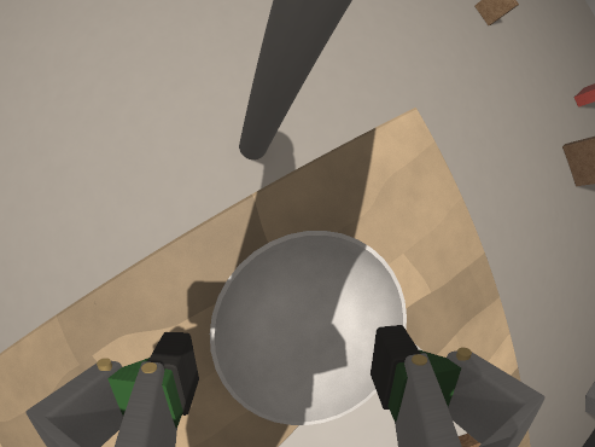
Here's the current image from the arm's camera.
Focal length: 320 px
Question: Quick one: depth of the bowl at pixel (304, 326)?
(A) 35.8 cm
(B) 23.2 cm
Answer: B

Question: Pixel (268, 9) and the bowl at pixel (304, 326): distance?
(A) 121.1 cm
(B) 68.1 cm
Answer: A

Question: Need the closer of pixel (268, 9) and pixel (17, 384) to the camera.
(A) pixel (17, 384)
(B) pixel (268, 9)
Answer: A

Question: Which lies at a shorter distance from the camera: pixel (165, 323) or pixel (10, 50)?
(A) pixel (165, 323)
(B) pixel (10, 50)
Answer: A

